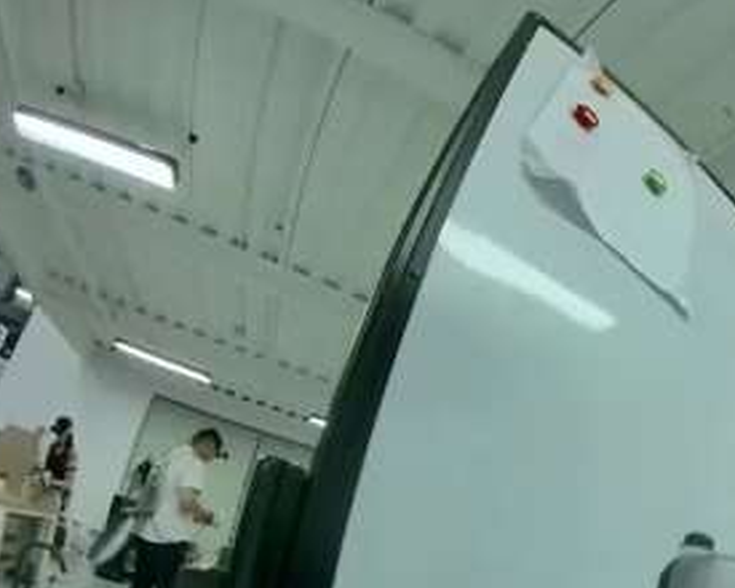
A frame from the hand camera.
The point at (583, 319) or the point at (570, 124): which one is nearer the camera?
point at (583, 319)
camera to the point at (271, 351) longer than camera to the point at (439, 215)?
Yes.
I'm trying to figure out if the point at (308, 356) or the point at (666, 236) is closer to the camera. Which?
point at (666, 236)
